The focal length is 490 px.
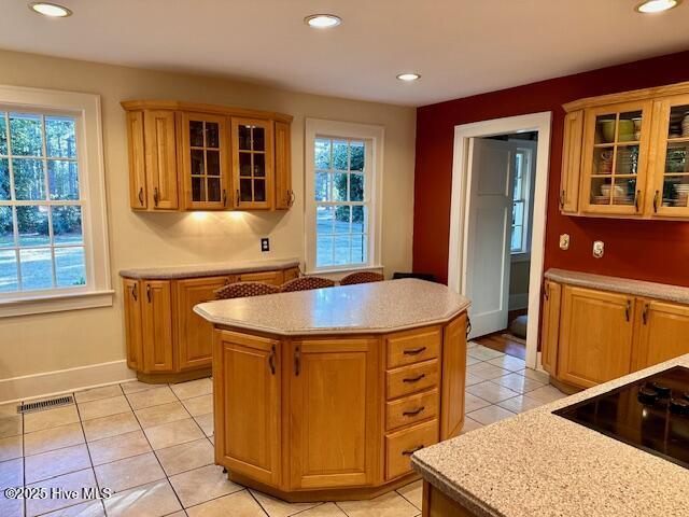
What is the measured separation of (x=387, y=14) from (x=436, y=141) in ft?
8.62

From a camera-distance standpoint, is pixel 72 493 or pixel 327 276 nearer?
pixel 72 493

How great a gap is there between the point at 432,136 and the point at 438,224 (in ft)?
3.06

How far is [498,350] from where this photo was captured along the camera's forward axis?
15.8 feet

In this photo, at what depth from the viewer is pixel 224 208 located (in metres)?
3.95

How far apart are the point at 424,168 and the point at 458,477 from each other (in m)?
4.48

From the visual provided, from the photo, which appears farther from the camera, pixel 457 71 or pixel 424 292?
pixel 457 71

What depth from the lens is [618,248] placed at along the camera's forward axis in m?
3.64

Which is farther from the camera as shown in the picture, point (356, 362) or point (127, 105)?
point (127, 105)

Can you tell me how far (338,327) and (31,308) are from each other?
8.44 feet

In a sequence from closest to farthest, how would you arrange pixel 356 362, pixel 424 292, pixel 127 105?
pixel 356 362 < pixel 424 292 < pixel 127 105

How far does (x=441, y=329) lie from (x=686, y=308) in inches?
65.3

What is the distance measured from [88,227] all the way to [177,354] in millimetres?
1184

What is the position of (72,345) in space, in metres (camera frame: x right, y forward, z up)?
(-2.07, 3.70, -0.66)

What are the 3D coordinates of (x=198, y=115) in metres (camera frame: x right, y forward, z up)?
(-1.13, 3.76, 1.10)

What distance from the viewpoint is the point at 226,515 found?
2.29 m

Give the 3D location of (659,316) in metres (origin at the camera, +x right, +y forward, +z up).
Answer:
(2.00, 3.09, -0.37)

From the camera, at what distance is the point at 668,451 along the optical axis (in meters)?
1.16

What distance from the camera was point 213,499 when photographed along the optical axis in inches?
95.0

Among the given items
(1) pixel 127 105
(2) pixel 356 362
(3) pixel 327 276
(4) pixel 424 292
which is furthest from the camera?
(3) pixel 327 276

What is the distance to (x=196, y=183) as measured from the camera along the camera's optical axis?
3.82 metres

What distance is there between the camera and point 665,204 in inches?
124

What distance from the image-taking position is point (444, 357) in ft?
8.33
